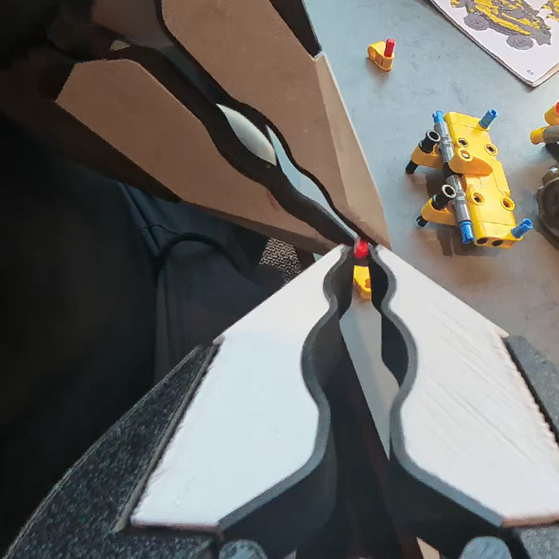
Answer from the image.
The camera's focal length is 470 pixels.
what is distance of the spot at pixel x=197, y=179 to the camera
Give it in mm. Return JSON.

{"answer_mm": 149}

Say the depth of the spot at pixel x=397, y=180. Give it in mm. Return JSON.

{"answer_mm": 224}

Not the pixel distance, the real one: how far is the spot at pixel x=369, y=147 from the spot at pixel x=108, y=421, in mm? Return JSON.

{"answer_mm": 180}

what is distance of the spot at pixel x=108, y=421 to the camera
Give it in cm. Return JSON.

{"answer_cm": 23.3}

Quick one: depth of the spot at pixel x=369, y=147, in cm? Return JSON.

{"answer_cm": 23.2}

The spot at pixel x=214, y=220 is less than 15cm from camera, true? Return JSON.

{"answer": false}

